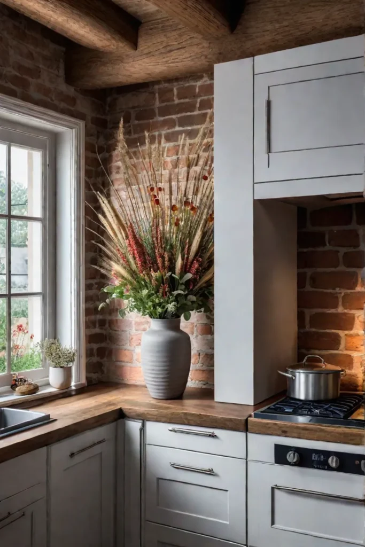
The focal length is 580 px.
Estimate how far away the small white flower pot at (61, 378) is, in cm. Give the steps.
Endpoints: (60, 367), (60, 390)
Real size ~ 13.1 cm
Apparent size = 390 - 367 = 23 px
Distance = focal length * real size / apparent size = 580 * 13.1 / 23 = 330.3 cm
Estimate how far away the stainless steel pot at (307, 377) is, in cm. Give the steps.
Endpoints: (278, 372), (345, 372)
Real size ~ 32.7 cm
Apparent size = 345 - 278 = 67 px
Distance = focal length * real size / apparent size = 580 * 32.7 / 67 = 283.1 cm
